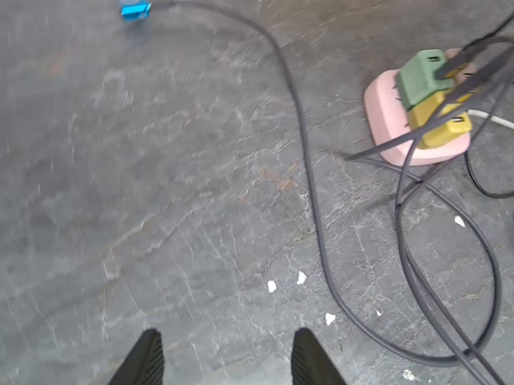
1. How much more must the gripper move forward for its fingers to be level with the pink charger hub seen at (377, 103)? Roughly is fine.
29 centimeters
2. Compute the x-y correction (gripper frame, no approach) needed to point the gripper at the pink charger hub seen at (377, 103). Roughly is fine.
Right 17 centimeters, down 3 centimeters
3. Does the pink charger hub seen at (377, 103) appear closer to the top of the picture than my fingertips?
Yes
